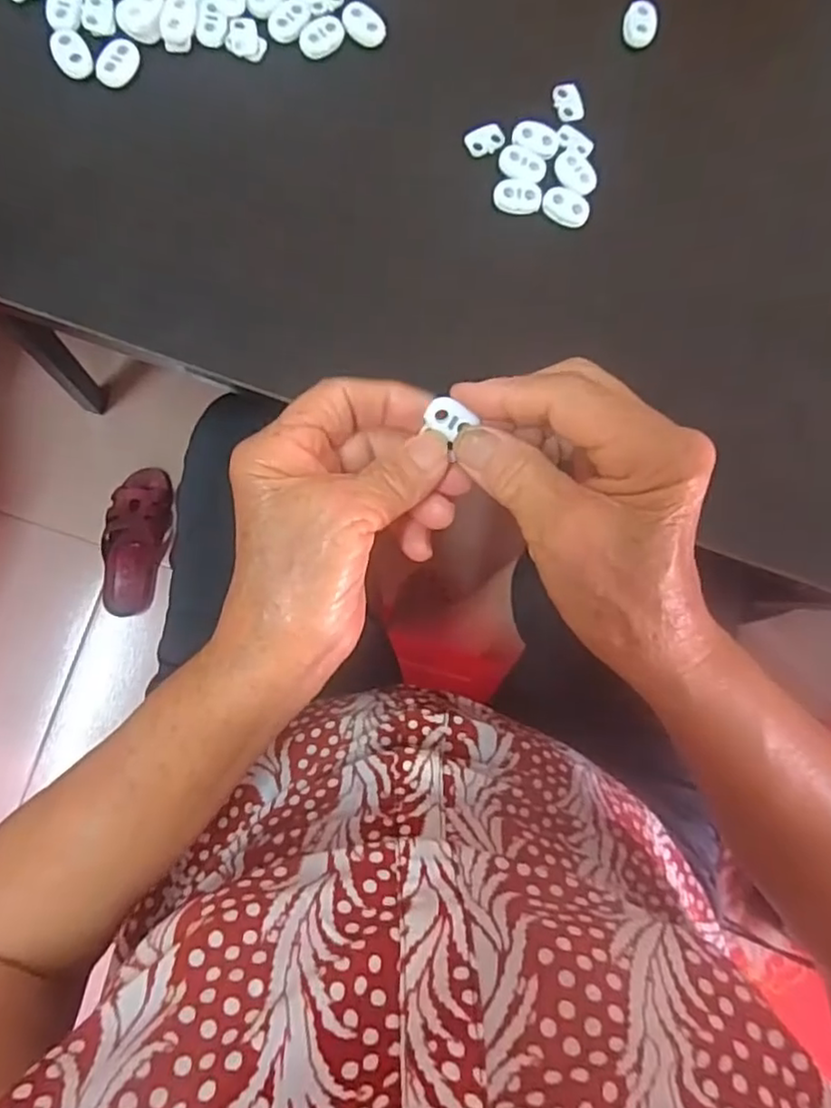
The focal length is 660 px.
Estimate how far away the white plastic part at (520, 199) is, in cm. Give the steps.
Opposite edges: (492, 197), (542, 197)
Physical size ≈ 2.4 cm
Apparent size = 542 - 492 = 50 px
Distance from the camera = focal length * physical size / apparent size = 660 * 2.4 / 50 = 31.7 cm
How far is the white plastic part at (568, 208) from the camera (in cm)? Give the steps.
Opposite edges: (543, 196), (588, 219)
Physical size ≈ 2.4 cm
Apparent size = sqrt((588 - 543)^2 + (219 - 196)^2) = 51 px
Distance from the camera = focal length * physical size / apparent size = 660 * 2.4 / 51 = 31.1 cm
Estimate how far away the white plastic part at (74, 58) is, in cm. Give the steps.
Opposite edges: (57, 30), (85, 79)
Physical size ≈ 2.6 cm
Apparent size = sqrt((85 - 57)^2 + (79 - 30)^2) = 56 px
Distance from the camera = focal length * physical size / apparent size = 660 * 2.6 / 56 = 30.6 cm
